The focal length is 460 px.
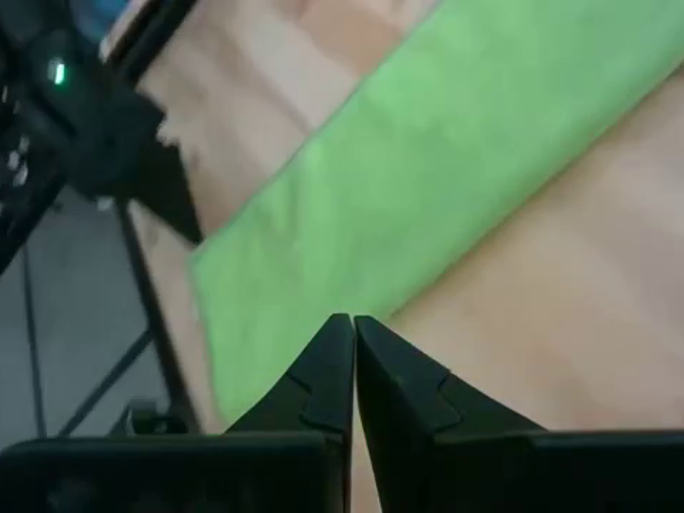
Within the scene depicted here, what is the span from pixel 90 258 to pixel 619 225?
2430 mm

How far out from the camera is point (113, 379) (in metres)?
1.78

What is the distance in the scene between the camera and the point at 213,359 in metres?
0.32

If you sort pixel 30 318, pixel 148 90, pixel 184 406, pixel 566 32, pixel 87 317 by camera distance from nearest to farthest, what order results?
pixel 566 32 < pixel 184 406 < pixel 148 90 < pixel 87 317 < pixel 30 318

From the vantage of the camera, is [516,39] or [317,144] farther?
[317,144]

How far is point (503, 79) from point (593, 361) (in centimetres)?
15.5

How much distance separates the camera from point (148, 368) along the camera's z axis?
167.3 cm

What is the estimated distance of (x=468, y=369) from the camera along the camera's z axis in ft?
0.72

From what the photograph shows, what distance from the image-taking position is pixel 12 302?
2610 millimetres

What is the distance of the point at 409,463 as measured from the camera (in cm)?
6.8

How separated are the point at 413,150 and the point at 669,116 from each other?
0.12 m

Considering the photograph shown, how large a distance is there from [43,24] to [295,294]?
0.21 meters

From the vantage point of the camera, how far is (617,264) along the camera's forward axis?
20.0 centimetres

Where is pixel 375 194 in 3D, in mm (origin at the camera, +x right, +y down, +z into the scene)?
(20, -38, 283)

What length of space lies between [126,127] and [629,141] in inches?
9.22

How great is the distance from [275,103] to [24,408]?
8.026 feet

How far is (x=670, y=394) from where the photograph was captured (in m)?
0.18

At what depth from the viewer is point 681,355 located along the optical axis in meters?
0.18

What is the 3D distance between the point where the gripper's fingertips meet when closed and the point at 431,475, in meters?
0.05

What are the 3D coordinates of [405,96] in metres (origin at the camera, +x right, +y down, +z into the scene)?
(0.039, -0.101, 0.293)

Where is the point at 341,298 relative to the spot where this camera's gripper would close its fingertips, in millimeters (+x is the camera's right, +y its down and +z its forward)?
(-6, 6, 164)

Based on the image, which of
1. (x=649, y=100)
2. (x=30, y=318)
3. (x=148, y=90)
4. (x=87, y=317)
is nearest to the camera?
(x=649, y=100)

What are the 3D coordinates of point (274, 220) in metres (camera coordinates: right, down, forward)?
(-0.048, -0.026, 0.327)

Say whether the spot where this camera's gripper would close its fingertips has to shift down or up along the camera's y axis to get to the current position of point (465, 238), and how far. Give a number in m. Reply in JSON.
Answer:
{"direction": "up", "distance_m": 0.028}

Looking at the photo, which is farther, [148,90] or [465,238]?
[148,90]

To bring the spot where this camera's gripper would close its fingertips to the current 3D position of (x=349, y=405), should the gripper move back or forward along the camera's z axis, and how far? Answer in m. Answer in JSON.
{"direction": "back", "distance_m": 0.043}

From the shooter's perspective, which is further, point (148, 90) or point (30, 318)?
point (30, 318)
